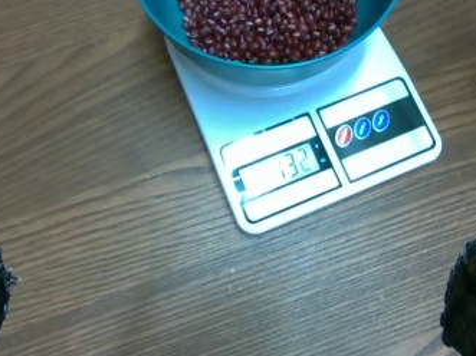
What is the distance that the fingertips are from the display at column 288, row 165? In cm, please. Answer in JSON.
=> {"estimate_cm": 22.5}
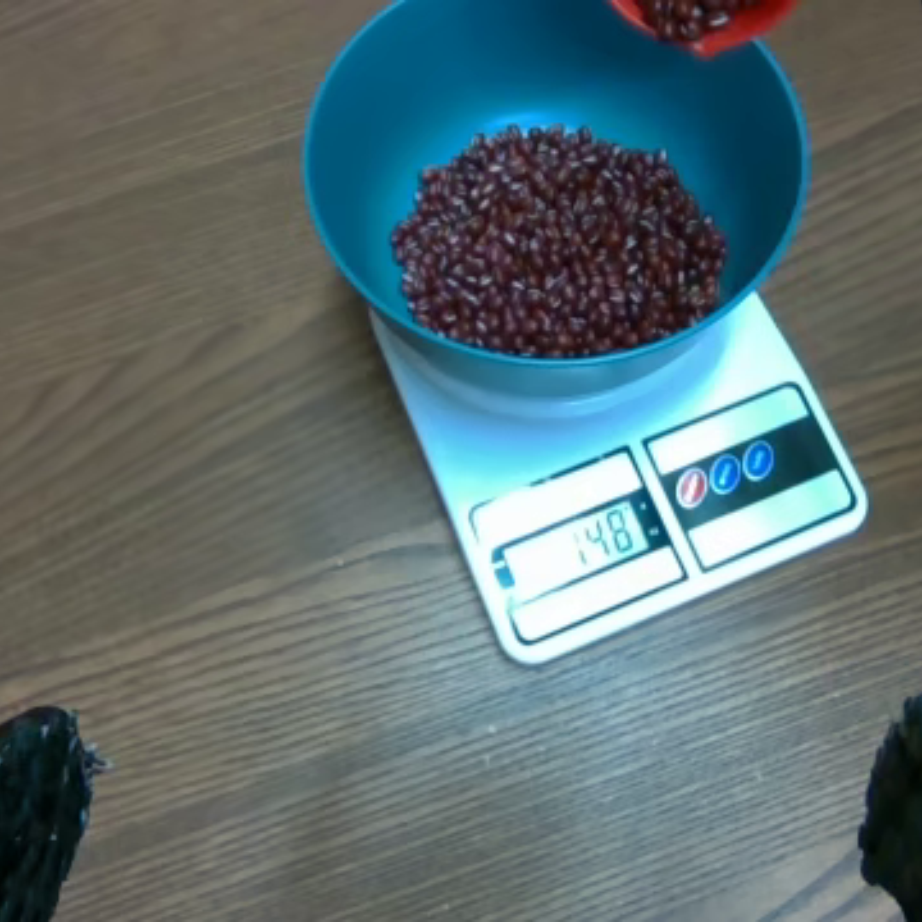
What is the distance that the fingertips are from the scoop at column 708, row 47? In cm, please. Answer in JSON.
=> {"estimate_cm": 20.1}
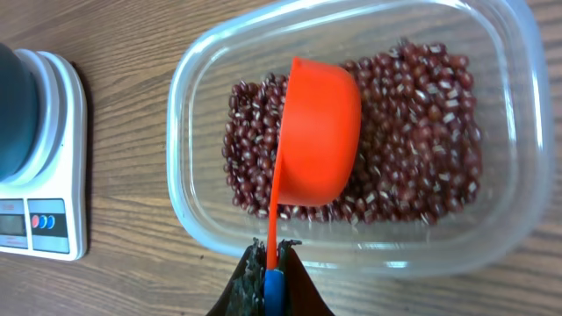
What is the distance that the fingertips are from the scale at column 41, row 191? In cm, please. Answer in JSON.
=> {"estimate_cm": 31.1}
